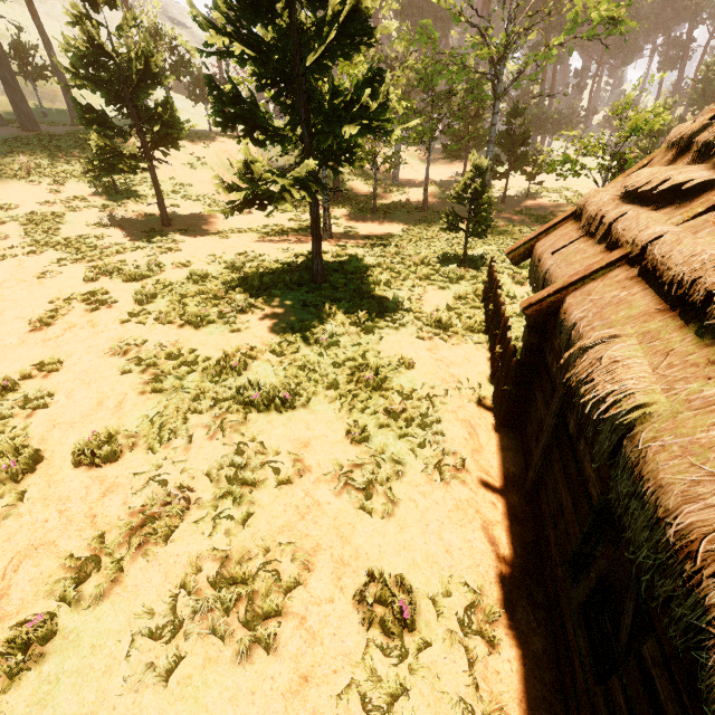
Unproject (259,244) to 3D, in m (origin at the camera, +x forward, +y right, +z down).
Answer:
(14.81, -4.05, -4.70)

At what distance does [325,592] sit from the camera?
420cm

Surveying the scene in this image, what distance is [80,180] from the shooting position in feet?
63.1

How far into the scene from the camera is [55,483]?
5262 millimetres

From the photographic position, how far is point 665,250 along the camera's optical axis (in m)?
2.94

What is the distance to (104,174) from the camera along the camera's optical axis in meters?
15.0

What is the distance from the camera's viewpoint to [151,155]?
15.1 m

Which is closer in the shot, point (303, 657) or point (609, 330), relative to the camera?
point (609, 330)

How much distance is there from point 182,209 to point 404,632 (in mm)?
21803

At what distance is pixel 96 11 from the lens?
41.8 feet

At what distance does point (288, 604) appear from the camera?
13.3 ft

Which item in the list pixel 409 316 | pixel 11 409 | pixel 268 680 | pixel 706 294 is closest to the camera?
pixel 706 294

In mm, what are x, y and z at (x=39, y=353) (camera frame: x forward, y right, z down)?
(8156, -7251, -89)

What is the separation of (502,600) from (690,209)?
4.72 metres

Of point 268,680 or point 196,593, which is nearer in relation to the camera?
point 268,680

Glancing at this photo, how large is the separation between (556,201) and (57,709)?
32.7 metres

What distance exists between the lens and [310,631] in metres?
3.88

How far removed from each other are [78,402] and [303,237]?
1234cm

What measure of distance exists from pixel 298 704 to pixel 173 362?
624cm

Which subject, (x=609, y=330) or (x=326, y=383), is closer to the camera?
(x=609, y=330)

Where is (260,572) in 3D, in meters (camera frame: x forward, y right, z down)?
(4.32, -1.17, 2.60)

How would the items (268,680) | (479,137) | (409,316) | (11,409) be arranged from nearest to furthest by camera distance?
(268,680) → (11,409) → (409,316) → (479,137)

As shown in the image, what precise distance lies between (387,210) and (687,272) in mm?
23260
